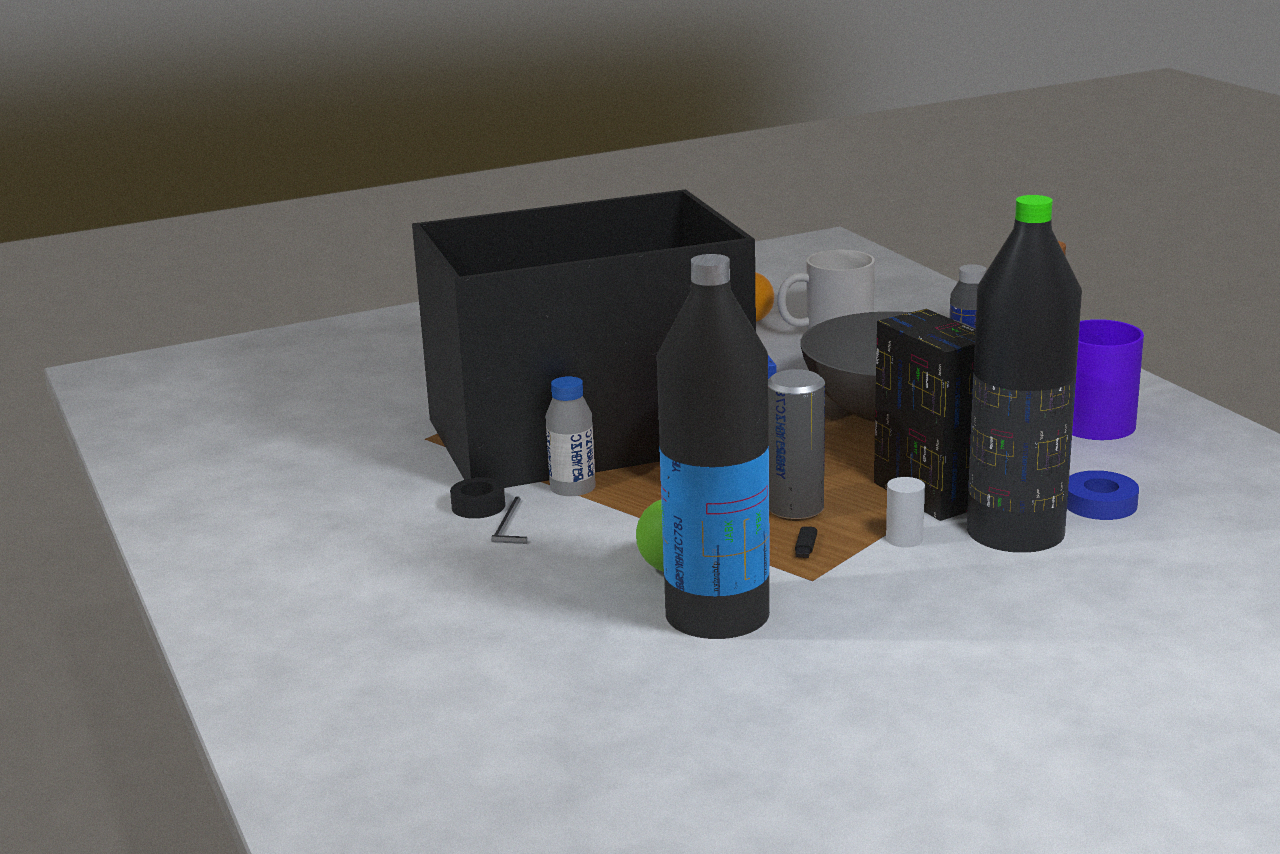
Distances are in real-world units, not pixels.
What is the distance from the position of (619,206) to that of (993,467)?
0.535 m

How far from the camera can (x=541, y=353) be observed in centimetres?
165.2

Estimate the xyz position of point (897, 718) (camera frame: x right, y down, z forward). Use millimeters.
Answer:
(194, 219, 1293)

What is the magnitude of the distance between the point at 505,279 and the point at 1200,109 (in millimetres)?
5867

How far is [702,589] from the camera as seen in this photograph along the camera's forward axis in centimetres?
139.4

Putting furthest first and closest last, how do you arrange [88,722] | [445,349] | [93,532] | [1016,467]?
[93,532], [88,722], [445,349], [1016,467]

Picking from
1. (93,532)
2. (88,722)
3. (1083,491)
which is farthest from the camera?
(93,532)

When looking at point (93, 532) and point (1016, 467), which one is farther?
point (93, 532)

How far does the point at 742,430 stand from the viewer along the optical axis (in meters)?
1.342

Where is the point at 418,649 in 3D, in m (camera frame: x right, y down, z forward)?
(-0.182, 0.183, 1.412)

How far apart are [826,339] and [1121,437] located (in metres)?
0.333

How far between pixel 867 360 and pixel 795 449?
362 mm

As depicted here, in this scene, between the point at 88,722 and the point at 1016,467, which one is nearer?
the point at 1016,467

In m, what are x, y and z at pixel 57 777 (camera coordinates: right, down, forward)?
(-0.966, 0.582, 2.853)

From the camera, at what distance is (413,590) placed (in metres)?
1.505

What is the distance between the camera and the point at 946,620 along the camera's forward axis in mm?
1424

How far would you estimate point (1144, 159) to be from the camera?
619.4cm

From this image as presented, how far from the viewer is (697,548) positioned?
4.529ft

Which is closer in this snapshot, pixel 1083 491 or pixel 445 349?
pixel 1083 491

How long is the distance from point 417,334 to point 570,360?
493mm

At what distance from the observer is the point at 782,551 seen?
5.077ft

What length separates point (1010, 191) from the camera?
19.272 ft

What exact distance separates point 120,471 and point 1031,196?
948mm
